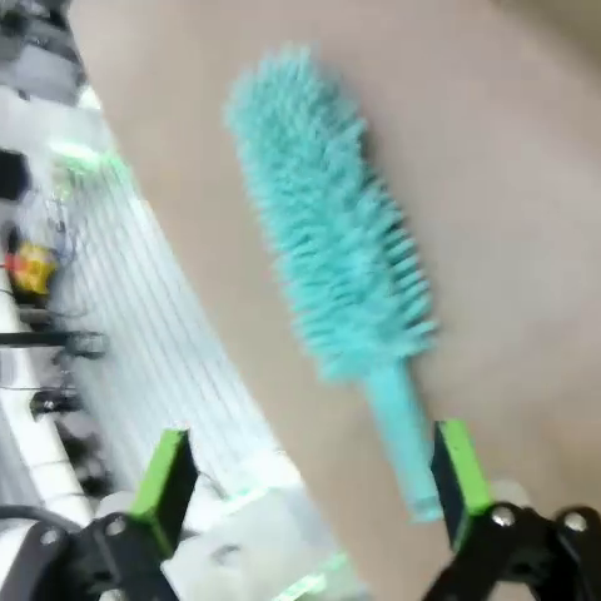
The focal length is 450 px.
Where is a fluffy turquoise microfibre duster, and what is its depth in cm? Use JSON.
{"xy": [346, 256], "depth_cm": 34.4}
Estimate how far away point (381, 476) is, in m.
0.372
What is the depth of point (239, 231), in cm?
44.9
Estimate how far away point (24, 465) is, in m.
0.822
